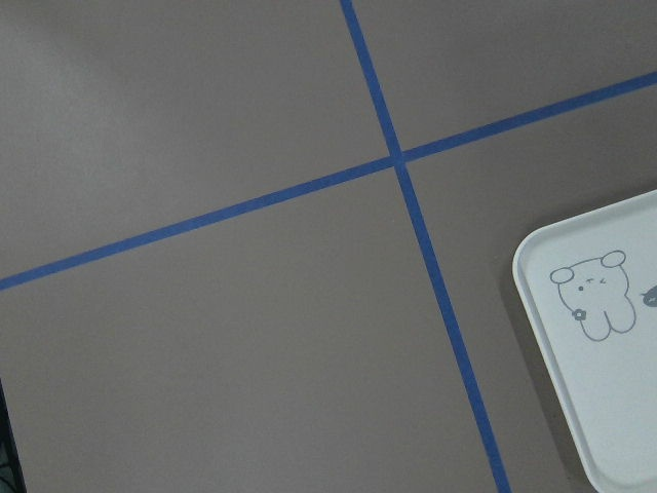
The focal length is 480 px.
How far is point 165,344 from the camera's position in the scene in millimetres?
414

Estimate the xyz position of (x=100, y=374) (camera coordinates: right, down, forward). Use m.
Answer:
(-0.201, 0.110, 0.419)

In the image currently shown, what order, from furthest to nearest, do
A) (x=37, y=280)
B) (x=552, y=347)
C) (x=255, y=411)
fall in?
(x=37, y=280)
(x=255, y=411)
(x=552, y=347)

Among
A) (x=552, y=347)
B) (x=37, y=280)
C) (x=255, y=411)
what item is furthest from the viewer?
(x=37, y=280)

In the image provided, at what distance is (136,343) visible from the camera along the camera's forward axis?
0.42m

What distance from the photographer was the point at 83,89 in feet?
1.44

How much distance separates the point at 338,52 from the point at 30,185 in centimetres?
30.5

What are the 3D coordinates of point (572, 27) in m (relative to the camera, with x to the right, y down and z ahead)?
(0.201, -0.183, 0.392)

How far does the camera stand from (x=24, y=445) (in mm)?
423

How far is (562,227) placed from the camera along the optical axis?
1.242 ft

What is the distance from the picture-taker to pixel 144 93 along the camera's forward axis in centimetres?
43.1

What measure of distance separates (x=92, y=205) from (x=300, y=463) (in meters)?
0.29

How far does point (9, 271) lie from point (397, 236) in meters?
0.35

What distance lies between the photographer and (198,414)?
0.41 metres

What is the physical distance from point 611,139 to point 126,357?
44.5 centimetres

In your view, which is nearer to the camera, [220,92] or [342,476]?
[342,476]

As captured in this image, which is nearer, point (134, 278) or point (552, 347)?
point (552, 347)

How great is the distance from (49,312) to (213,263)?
157 mm

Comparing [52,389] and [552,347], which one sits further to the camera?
[52,389]

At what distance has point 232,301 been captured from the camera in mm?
410

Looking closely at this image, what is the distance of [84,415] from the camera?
1.371 feet

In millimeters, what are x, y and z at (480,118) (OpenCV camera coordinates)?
(126, -108, 396)

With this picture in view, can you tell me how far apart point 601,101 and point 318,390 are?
0.33m
